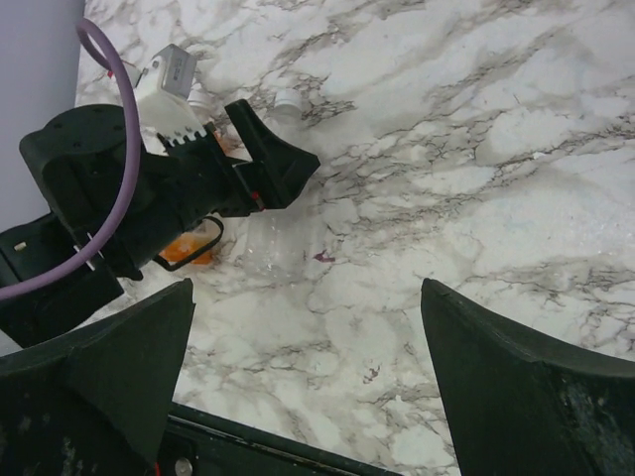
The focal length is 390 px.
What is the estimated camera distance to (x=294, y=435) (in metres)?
0.439

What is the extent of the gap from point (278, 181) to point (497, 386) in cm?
29.1

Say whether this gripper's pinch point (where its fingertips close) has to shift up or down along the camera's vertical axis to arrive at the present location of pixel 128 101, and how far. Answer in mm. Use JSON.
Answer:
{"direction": "up", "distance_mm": 106}

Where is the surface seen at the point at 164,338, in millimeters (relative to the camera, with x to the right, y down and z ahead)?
(-49, 31, 122)

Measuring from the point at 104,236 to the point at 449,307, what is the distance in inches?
8.85

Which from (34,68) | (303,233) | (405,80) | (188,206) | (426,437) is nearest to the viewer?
(188,206)

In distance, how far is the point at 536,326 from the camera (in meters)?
0.336

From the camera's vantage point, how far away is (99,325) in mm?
100

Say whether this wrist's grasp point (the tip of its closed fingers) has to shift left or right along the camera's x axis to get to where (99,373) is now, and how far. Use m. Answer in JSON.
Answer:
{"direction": "left", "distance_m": 0.044}

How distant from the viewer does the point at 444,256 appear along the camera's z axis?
0.376m

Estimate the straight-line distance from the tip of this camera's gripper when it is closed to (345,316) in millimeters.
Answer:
280

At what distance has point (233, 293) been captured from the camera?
0.493 m

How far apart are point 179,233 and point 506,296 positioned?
0.294 metres

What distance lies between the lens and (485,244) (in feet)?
1.182

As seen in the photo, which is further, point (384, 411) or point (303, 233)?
point (303, 233)

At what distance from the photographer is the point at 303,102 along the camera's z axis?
1.528 feet

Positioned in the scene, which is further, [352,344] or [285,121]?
[285,121]

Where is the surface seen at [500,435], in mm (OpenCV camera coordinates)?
(39, 42, 83)

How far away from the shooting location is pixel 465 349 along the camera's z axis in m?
0.103

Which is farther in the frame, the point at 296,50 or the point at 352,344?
the point at 296,50

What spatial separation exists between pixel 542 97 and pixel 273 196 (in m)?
0.259

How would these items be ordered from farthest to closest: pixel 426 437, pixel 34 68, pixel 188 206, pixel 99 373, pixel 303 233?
pixel 34 68, pixel 303 233, pixel 426 437, pixel 188 206, pixel 99 373

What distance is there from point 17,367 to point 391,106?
40.2 cm

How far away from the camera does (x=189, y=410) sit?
1.685 feet

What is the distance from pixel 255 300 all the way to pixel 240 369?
0.088m

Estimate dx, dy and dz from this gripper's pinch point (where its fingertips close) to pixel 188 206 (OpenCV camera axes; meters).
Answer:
(-0.107, -0.048, 0.180)

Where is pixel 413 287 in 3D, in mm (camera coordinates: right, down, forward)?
(93, 46, 389)
